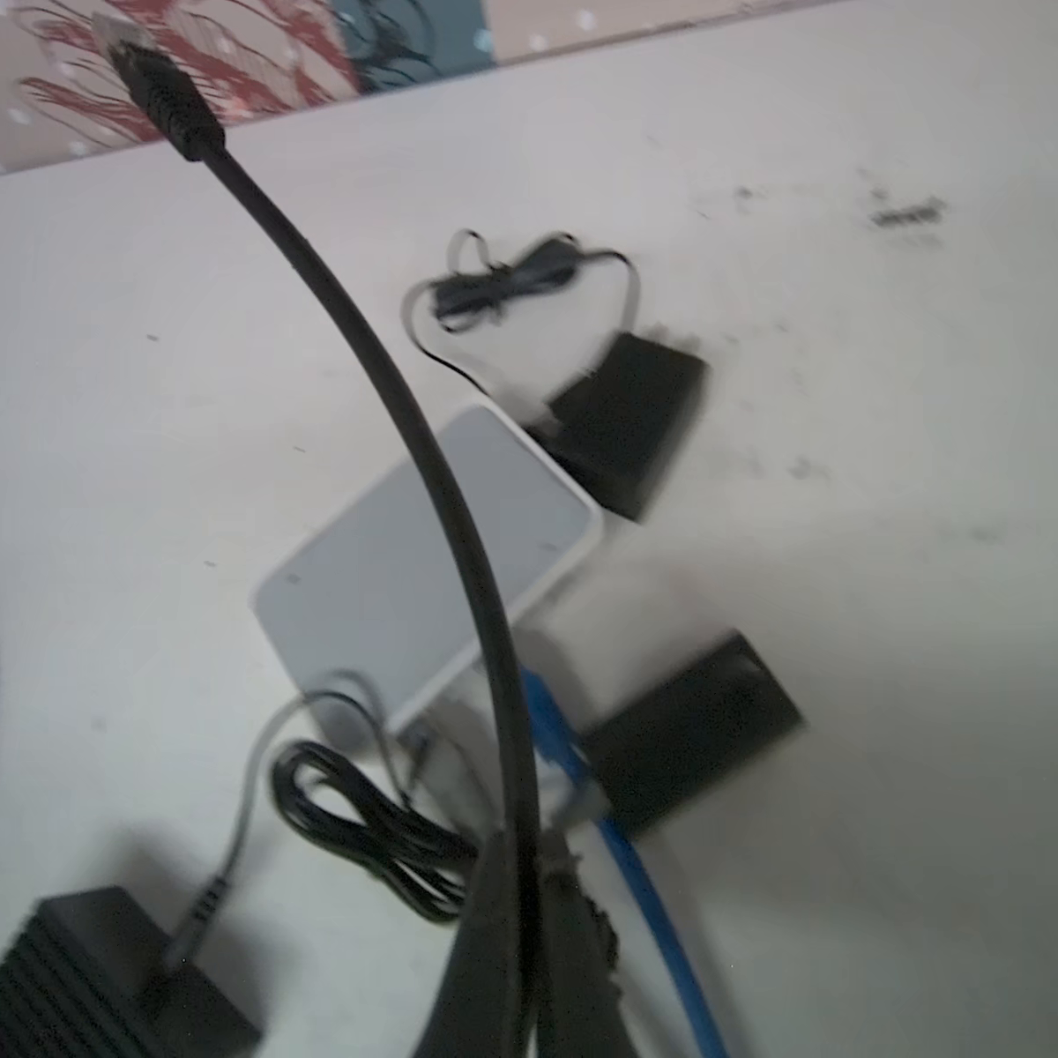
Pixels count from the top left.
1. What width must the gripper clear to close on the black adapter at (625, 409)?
Approx. 41 mm.
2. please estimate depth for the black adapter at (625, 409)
Approx. 191 mm.
